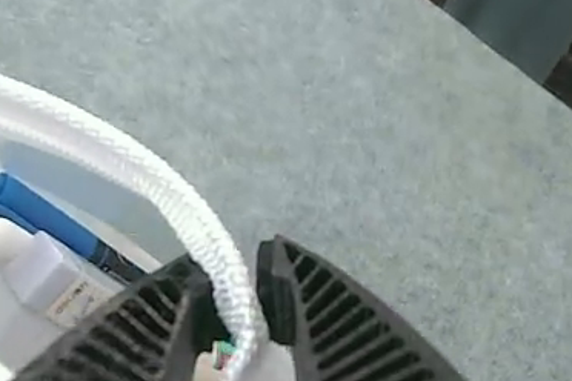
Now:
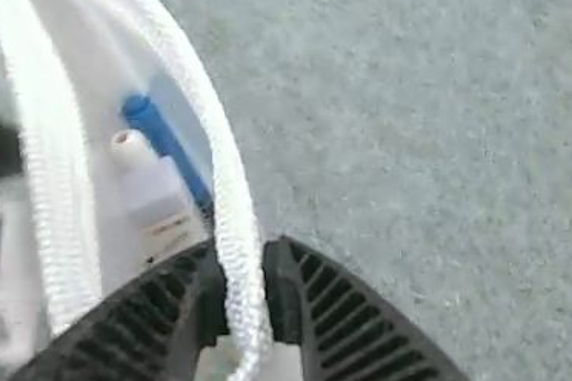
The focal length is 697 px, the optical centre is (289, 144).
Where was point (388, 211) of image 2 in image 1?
[250, 218]
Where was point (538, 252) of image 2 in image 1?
[396, 221]
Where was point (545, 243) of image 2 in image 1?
[399, 211]
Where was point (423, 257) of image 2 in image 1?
hidden
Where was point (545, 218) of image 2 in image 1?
[395, 190]
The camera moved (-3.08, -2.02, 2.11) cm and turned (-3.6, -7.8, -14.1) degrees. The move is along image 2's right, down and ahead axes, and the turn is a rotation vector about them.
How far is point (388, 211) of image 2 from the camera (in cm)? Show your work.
Match in image 1: (250, 218)
Lens distortion: small
Without the rotation = (250, 218) rotated by (3.6, 7.8, 14.1) degrees = (333, 174)
Parallax in x = 333 - 388 = -55 px
Pixels from centre = 333 - 289 = 44 px
Depth = (focal length · move right - pixels from centre · move ahead) / parallax = (697 · (-3.08) - 44 · 2.11) / (-55) = (-2146.76 - 92.84) / (-55) = -2239.6 / (-55) = 40.7 cm
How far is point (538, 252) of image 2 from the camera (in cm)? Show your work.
Match in image 1: (396, 221)
Lens distortion: small
Without the rotation = (396, 221) rotated by (3.6, 7.8, 14.1) degrees = (476, 215)
Parallax in x = 476 - 538 = -62 px
Pixels from centre = 476 - 289 = 187 px
Depth = (focal length · move right - pixels from centre · move ahead) / parallax = (697 · (-3.08) - 187 · 2.11) / (-62) = (-2146.76 - 394.57) / (-62) = -2541.33 / (-62) = 41.0 cm
